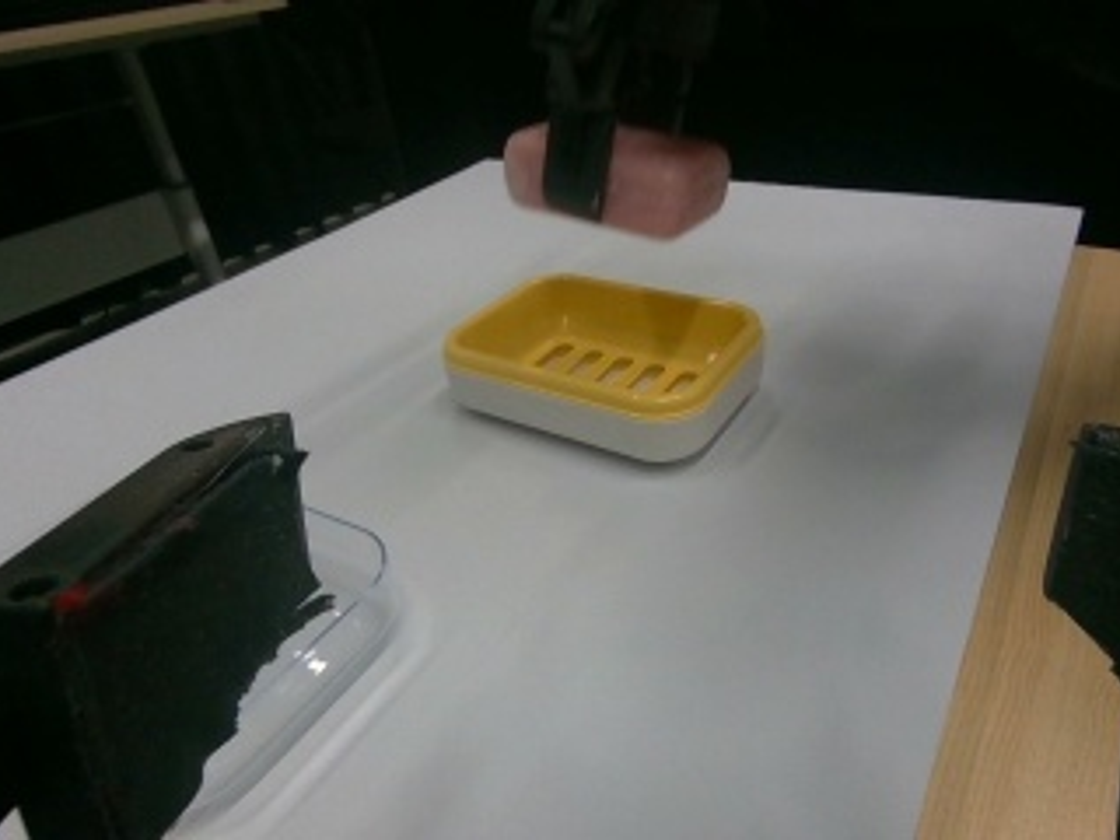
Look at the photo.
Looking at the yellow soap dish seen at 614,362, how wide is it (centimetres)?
approx. 13.6 centimetres

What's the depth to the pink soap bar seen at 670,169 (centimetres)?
approx. 26.7 centimetres

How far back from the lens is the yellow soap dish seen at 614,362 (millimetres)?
approx. 365 millimetres

